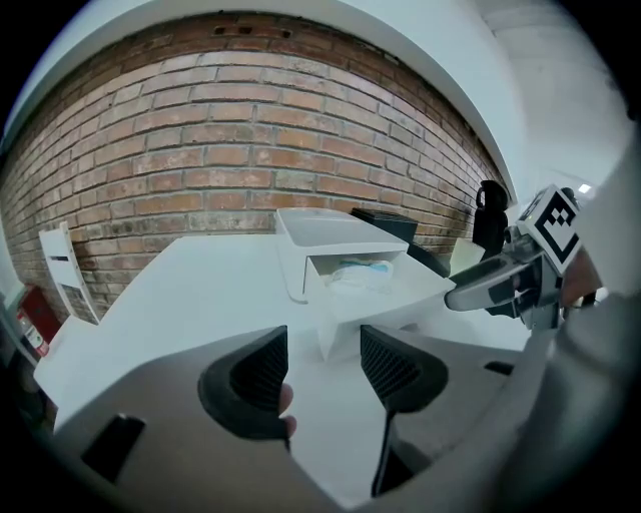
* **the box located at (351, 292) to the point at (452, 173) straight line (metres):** 0.90
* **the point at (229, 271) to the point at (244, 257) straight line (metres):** 0.06
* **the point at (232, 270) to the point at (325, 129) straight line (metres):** 0.42
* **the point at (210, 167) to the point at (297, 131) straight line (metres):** 0.24
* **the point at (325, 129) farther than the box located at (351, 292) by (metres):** 0.20
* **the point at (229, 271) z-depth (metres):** 0.24
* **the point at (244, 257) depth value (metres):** 0.29
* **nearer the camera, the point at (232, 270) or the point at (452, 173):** point at (232, 270)
